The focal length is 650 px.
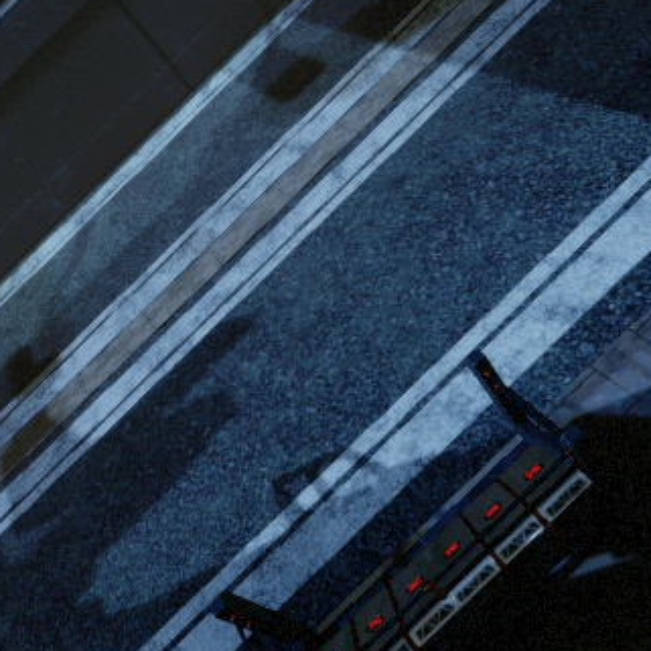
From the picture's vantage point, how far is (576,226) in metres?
5.95

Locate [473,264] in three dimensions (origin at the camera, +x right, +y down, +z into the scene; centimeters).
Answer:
(144, -58, 634)

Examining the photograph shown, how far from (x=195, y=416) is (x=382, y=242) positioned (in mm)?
2851

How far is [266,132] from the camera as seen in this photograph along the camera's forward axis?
9988 mm

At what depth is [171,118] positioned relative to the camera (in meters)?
12.3

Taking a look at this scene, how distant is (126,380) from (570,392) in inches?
218

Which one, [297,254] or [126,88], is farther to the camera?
[126,88]

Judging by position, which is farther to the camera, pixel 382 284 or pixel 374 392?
pixel 382 284

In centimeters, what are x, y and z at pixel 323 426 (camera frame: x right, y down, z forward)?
(-2, 98, 620)

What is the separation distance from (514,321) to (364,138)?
153 inches

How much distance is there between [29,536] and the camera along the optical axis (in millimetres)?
7625

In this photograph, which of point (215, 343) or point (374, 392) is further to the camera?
point (215, 343)

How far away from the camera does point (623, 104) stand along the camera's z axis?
6468 millimetres

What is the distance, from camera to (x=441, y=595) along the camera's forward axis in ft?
12.2

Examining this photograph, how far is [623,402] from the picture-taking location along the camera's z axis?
4833 millimetres

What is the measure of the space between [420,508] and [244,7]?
10.3 metres

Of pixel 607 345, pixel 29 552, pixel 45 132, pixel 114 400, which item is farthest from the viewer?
pixel 45 132

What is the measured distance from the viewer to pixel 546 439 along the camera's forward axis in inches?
174

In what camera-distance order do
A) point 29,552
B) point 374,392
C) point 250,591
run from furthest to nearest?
point 29,552 > point 374,392 > point 250,591

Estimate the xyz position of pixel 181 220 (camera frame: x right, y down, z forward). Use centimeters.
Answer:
(-220, -159, 990)

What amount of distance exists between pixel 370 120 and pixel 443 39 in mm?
1496

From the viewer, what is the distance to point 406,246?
6.97 m

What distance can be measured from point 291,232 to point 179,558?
4092 mm
